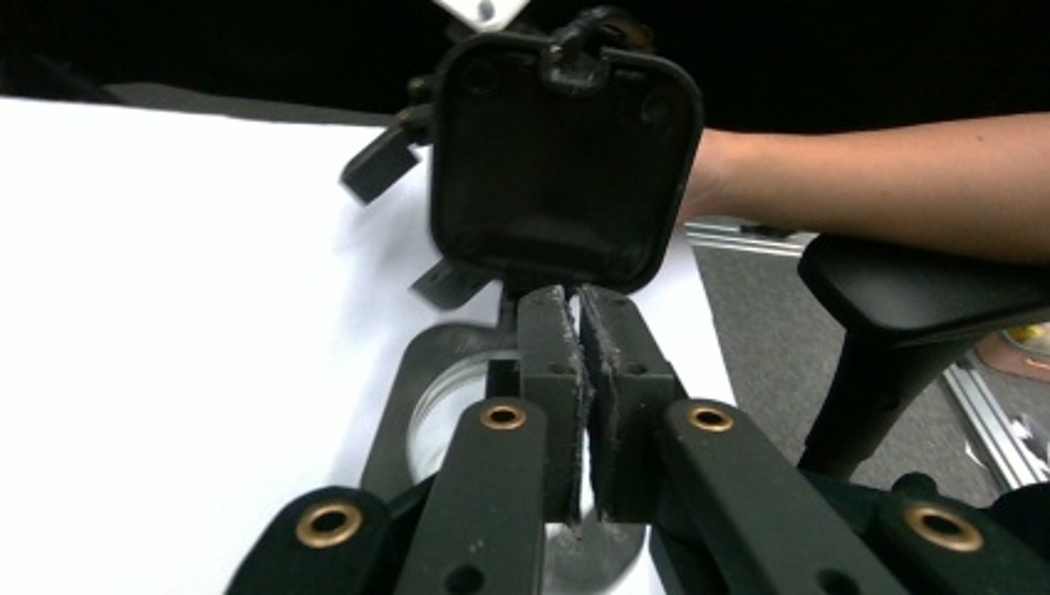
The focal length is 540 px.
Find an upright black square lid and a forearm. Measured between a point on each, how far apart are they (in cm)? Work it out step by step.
Upright black square lid: pixel (563, 149), depth ≈ 15.5 cm
Forearm: pixel (867, 187), depth ≈ 30.6 cm
Gap across the image ≈ 18.7 cm
Depth gap = 30.6 − 15.5 = 15.1 cm
Straight-line distance = √(gap across the image² + depth gap²) = √(18.7² + 15.1²) = 24.0 cm
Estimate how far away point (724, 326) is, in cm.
118.6
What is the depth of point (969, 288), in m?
0.320
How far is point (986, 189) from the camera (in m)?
0.303
